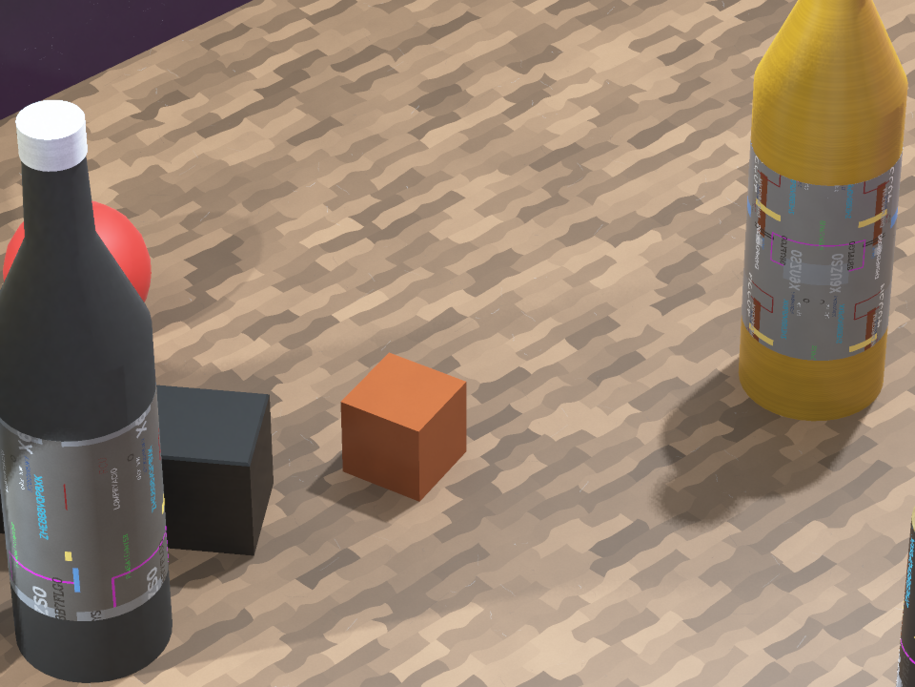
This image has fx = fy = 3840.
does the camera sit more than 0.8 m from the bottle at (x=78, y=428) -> yes
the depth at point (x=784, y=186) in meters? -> Close to 1.90 m.
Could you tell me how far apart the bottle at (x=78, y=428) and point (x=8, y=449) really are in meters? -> approx 0.04 m
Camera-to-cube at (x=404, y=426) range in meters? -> The camera is 1.91 m from the cube at (x=404, y=426).
